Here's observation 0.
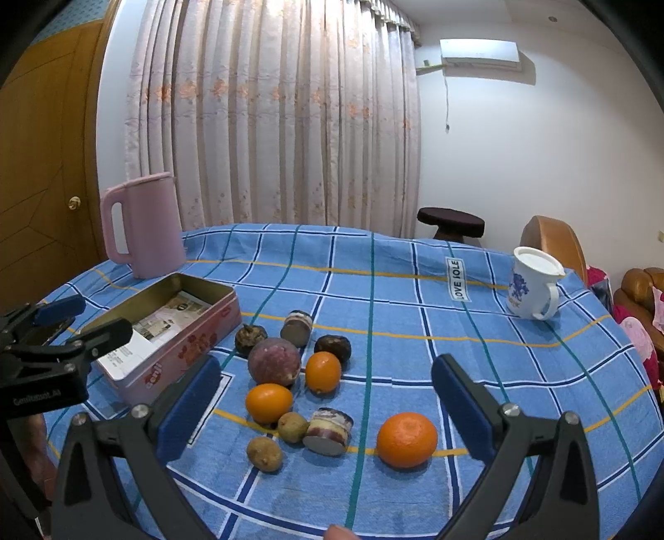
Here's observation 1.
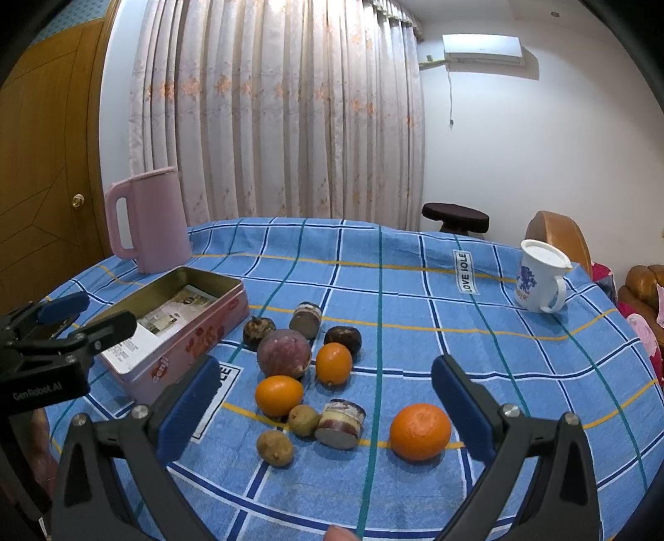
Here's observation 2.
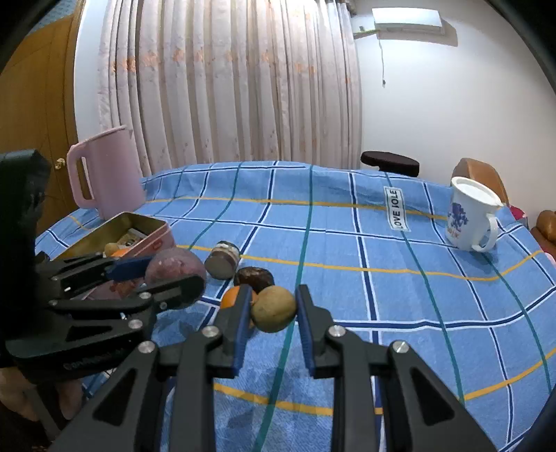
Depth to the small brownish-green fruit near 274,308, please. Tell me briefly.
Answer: Somewhere near 10.4 cm.
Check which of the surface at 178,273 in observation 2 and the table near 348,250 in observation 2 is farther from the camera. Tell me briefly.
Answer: The table near 348,250 in observation 2.
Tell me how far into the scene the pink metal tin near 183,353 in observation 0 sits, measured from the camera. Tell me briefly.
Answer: Somewhere near 23.9 cm.
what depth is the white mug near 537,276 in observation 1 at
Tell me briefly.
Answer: Roughly 29.0 cm.
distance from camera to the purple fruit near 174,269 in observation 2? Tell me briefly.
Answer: It's 13.8 cm away.
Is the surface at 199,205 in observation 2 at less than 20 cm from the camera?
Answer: no
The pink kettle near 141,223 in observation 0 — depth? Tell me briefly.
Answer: Around 41.0 cm.
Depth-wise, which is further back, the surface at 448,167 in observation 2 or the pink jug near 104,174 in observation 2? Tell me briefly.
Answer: It would be the surface at 448,167 in observation 2.
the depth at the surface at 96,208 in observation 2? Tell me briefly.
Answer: About 39.8 cm from the camera.
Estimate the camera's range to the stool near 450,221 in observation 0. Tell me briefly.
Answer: The depth is 182.6 cm.
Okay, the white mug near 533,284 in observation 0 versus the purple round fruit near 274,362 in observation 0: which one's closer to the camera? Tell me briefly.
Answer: Looks like the purple round fruit.
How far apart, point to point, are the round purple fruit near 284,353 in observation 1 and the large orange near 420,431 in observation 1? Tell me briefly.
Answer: I get 12.9 cm.
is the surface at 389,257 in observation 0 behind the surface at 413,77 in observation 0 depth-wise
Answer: no
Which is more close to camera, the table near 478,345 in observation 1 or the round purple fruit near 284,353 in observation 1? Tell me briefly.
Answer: The round purple fruit is closer to the camera.
